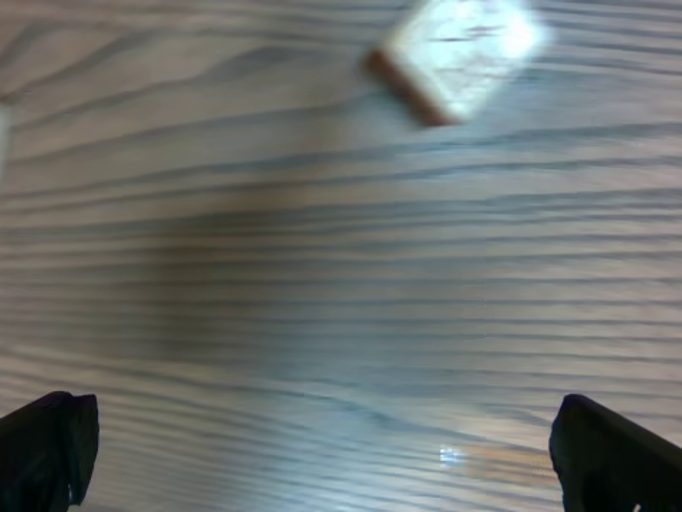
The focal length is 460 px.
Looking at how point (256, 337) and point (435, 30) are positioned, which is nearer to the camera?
point (435, 30)

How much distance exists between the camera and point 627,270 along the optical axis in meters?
0.17

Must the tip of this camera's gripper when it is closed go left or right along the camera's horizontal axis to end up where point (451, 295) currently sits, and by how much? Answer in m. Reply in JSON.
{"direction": "right", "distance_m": 0.047}

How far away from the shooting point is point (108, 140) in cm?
15.7

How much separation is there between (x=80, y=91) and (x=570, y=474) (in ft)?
0.58

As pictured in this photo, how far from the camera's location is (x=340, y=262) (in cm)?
16.7

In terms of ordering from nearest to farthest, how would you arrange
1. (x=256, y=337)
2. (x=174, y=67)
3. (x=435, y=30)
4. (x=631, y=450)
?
(x=631, y=450) < (x=435, y=30) < (x=174, y=67) < (x=256, y=337)

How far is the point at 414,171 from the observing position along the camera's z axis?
159 millimetres

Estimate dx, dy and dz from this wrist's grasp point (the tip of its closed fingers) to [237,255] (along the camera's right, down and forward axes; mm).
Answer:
(-29, -34, 71)

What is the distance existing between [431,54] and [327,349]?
0.11 meters

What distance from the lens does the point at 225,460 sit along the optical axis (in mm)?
187

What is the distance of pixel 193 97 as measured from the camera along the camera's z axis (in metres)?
0.15

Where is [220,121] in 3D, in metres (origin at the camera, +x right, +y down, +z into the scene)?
(-0.041, -0.046, 0.155)

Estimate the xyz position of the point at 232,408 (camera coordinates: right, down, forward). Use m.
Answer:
(-0.043, 0.061, 0.181)

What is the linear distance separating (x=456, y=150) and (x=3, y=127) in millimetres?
157

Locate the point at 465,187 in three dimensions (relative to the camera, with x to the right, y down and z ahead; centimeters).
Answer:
(4.2, -2.3, 16.0)

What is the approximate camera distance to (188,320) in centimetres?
17.2

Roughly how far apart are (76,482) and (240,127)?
11.4cm

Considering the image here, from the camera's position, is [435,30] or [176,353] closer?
[435,30]

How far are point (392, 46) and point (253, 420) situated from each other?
0.14 m

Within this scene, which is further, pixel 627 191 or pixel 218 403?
pixel 218 403

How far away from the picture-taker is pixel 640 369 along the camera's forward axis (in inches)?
6.89

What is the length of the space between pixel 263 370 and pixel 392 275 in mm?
62

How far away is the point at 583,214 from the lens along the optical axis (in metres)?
0.16

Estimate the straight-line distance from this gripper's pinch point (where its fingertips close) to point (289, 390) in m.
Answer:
0.09

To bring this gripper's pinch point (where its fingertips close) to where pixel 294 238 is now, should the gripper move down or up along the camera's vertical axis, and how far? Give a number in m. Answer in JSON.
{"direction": "up", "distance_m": 0.040}

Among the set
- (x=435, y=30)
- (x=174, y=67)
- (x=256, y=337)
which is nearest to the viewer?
(x=435, y=30)
